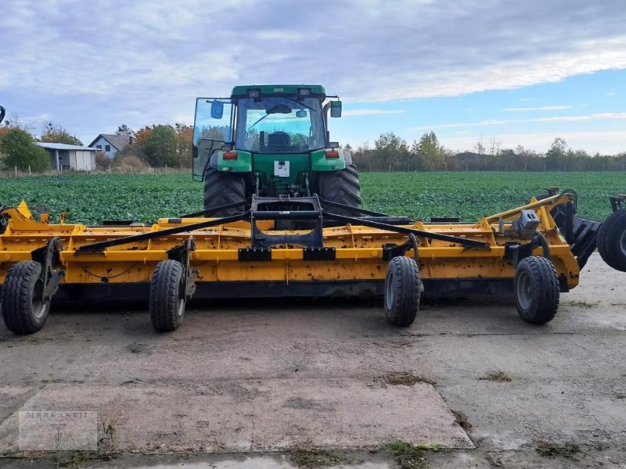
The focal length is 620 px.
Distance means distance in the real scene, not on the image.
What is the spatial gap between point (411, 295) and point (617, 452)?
2.34 m

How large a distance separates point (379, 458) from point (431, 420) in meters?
0.58

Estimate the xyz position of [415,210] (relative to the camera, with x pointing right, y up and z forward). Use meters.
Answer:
(3.20, 0.75, 19.36)

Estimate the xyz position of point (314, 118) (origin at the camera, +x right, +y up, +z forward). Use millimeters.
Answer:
(27, 1596, 8484)

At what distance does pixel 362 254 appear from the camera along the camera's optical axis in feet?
20.3

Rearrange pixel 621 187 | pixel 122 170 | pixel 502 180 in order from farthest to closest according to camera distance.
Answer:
1. pixel 122 170
2. pixel 502 180
3. pixel 621 187

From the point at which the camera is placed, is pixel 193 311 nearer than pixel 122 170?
Yes

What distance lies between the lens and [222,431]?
3504mm

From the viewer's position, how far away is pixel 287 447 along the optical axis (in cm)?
331

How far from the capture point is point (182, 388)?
414cm

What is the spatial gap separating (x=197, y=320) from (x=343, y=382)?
84.2 inches

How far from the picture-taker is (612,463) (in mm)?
3135

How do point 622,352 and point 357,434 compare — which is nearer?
point 357,434

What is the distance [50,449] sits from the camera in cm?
331

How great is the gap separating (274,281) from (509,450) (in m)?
3.36

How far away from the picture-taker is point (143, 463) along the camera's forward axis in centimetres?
314

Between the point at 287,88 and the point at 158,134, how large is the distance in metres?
57.5

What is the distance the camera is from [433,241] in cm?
655

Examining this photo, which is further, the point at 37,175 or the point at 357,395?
the point at 37,175

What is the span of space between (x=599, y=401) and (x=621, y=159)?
72.4 meters

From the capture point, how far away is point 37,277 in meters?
5.43

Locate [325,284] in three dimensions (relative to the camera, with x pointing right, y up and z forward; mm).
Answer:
(123, -514, 6289)

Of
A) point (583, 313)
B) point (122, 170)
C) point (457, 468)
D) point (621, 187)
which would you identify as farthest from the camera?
point (122, 170)
